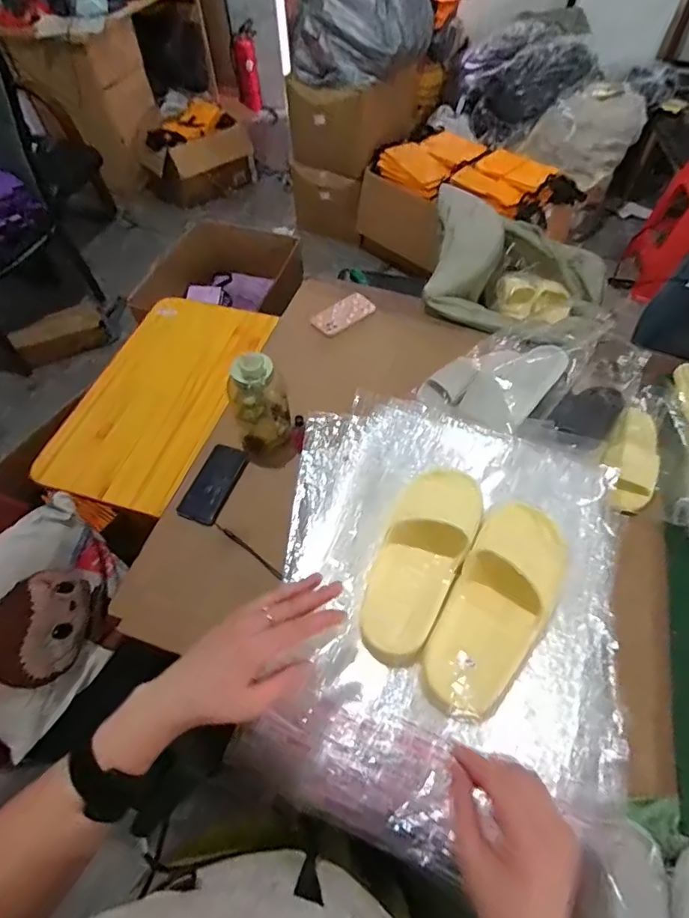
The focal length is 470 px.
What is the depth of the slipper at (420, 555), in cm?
53.2
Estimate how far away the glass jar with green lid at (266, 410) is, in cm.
87.1
